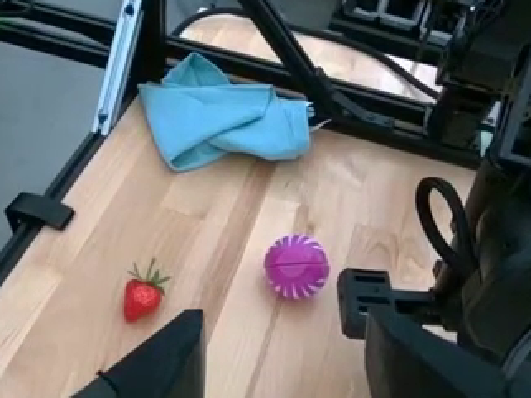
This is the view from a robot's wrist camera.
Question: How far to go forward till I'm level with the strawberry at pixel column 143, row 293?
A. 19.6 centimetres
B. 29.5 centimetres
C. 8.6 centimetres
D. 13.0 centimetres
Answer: B.

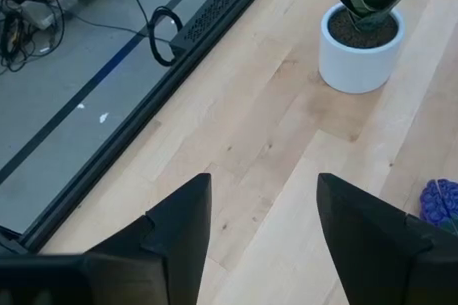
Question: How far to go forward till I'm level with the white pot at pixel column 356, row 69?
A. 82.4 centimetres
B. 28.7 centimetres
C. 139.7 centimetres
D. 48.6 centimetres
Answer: B.

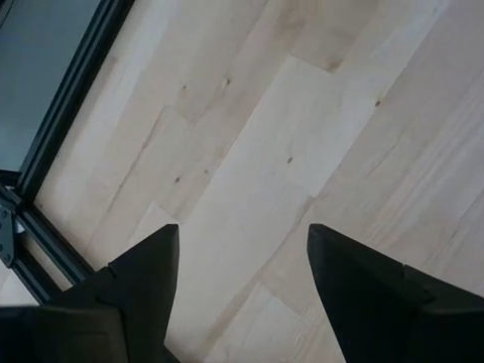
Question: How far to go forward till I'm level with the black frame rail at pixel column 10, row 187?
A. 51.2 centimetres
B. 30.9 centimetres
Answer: B.

